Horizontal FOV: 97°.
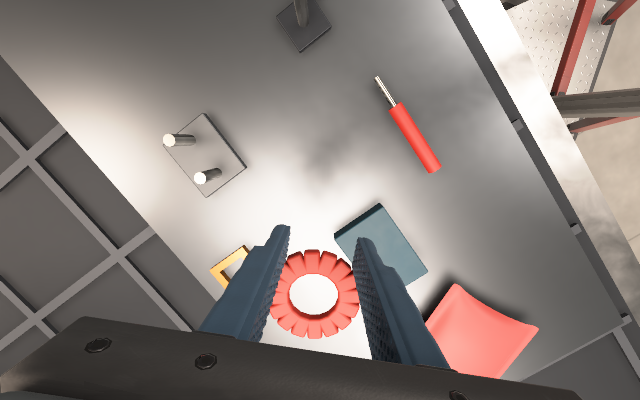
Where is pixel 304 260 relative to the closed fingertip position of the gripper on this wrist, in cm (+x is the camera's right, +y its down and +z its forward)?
(-1.2, 0.9, -0.5)

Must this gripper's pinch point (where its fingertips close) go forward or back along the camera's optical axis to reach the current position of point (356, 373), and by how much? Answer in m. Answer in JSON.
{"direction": "back", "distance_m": 0.138}

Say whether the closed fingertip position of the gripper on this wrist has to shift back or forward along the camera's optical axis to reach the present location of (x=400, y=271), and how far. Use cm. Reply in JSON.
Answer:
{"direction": "forward", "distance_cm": 23.6}

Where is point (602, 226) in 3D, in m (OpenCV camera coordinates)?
(0.483, 0.045, 0.484)

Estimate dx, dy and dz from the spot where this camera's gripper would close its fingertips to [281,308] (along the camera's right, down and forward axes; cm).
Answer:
(-3.0, 4.6, 0.2)

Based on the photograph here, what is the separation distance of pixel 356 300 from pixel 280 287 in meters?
0.056

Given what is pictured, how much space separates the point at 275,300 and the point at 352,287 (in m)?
0.057

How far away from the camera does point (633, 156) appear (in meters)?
1.291

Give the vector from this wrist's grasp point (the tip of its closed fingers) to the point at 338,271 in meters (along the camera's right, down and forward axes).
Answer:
(0.012, 0.017, -0.004)

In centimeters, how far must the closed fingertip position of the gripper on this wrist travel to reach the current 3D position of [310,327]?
6.2

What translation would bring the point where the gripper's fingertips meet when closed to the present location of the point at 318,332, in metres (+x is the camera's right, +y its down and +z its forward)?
(-0.002, 0.065, 0.006)

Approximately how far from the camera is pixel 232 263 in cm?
47.4

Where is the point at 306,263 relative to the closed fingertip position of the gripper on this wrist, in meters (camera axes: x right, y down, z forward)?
(-0.011, 0.011, -0.005)

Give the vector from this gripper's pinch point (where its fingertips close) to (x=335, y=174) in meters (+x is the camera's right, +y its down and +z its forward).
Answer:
(0.023, -0.074, 0.235)

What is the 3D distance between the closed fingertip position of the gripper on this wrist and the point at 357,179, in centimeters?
25.2

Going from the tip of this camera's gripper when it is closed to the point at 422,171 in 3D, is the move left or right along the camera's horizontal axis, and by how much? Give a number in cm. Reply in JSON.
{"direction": "right", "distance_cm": 15.7}

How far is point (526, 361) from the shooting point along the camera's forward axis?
507 millimetres

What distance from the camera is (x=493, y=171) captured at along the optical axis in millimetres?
437

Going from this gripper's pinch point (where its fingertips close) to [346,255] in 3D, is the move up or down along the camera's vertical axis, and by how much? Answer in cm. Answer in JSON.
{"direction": "down", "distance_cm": 5.2}

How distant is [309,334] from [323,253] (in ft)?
0.213
